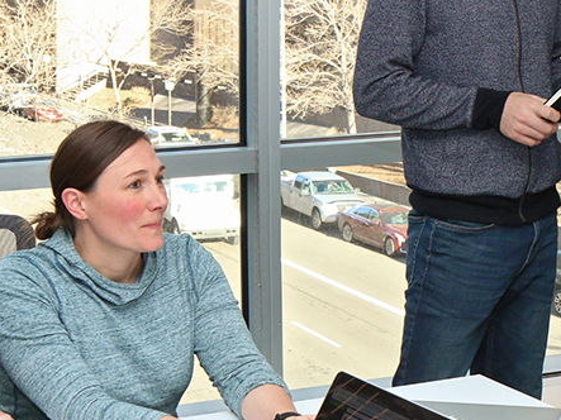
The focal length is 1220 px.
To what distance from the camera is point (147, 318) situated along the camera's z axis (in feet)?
7.38

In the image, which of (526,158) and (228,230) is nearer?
(526,158)

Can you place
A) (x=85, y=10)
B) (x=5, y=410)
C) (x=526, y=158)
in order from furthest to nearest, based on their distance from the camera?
1. (x=85, y=10)
2. (x=526, y=158)
3. (x=5, y=410)

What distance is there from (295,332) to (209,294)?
4.64ft

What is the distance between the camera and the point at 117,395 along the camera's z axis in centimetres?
218

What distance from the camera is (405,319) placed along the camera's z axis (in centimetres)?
288

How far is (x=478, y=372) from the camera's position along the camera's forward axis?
3090 millimetres

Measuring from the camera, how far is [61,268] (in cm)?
220

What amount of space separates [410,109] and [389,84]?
8 centimetres

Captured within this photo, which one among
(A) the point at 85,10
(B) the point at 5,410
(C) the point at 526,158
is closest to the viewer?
(B) the point at 5,410

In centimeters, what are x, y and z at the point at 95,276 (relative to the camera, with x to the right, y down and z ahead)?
(-34, 12, 220)

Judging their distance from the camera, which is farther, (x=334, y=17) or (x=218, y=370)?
(x=334, y=17)

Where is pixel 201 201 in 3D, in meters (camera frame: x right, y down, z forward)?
(-0.23, -0.02, 3.59)

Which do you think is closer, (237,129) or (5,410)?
(5,410)

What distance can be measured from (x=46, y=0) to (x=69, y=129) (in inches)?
14.1

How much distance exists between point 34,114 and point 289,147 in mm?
744

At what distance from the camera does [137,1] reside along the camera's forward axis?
11.3 ft

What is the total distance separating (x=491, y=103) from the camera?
2.71 meters

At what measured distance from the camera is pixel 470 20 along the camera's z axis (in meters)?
2.84

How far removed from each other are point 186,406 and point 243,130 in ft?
2.73

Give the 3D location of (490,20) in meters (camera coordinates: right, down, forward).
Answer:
(0.49, -0.44, 2.84)

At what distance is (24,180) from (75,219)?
1.05 metres

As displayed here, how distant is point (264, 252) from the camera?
3.58m
